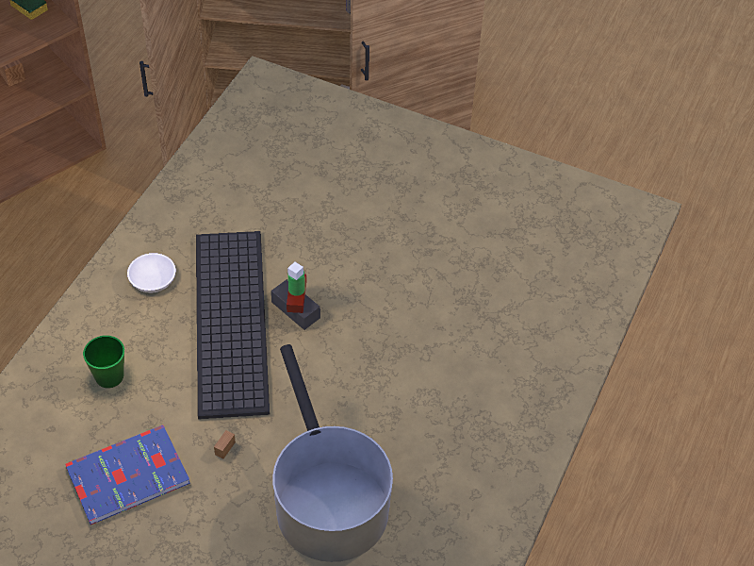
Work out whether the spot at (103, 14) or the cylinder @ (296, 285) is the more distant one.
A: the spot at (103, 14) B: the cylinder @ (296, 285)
A
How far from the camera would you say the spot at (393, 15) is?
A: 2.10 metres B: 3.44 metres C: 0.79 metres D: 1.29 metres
B
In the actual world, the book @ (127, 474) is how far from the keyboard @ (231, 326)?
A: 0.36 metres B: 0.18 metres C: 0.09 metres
A
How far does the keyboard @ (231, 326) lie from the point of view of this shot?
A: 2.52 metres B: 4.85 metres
A
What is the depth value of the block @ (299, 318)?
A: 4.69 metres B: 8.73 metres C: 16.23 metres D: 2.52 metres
D
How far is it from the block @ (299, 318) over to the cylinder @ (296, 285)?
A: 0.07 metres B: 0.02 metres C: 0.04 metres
A
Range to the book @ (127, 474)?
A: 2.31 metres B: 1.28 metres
A
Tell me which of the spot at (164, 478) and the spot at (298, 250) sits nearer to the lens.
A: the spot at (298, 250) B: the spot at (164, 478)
B
